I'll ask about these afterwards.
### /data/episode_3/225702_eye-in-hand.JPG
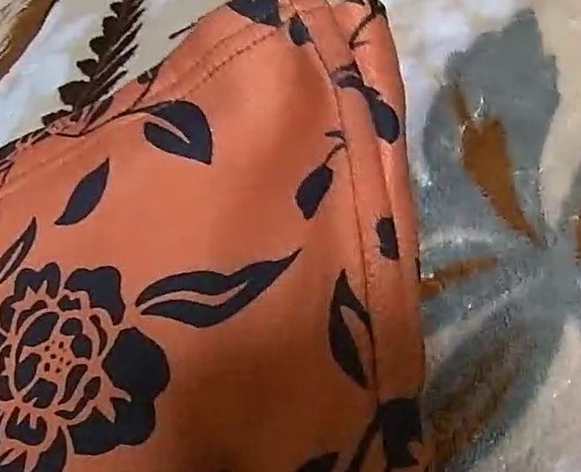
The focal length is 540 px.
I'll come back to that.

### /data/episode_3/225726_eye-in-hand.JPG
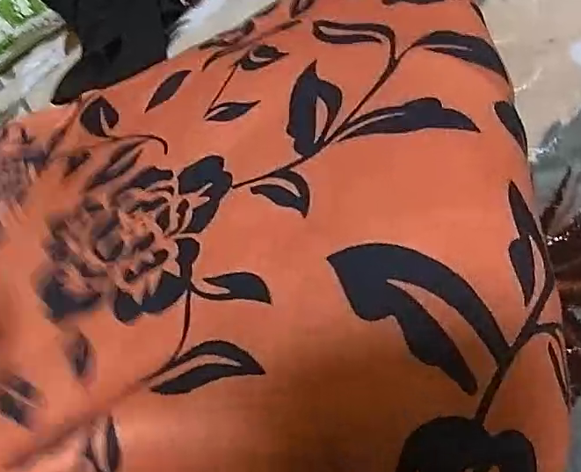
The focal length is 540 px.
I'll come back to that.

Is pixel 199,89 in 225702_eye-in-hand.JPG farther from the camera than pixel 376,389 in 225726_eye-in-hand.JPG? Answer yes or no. Yes
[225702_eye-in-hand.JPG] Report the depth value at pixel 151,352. 0.122 m
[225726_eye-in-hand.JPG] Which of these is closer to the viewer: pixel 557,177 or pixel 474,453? Pixel 474,453
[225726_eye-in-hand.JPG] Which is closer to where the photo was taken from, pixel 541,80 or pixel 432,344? Pixel 432,344
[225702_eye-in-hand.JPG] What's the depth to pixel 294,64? 0.142 m
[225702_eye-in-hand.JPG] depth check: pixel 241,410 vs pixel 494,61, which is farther Pixel 494,61
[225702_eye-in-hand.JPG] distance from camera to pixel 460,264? 0.130 m
